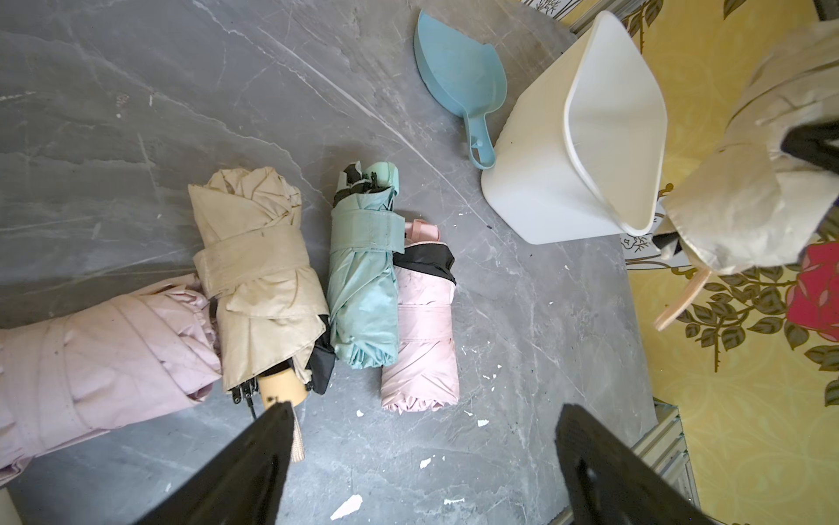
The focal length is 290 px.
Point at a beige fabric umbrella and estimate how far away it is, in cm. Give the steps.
Location: (251, 263)
Edge pixels: (234, 169), (279, 362)
Span in pixels = √((279 − 234)² + (362 − 169)²) = 198 px
Real span ≈ 12.3 cm
Depth = focal length × real span ÷ span in pixels = 290 × 12.3 ÷ 198 = 18.0 cm
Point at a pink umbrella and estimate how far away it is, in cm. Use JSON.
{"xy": [421, 385], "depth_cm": 24.7}
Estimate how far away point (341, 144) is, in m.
0.293
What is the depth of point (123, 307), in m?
0.167
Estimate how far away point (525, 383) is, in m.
0.368
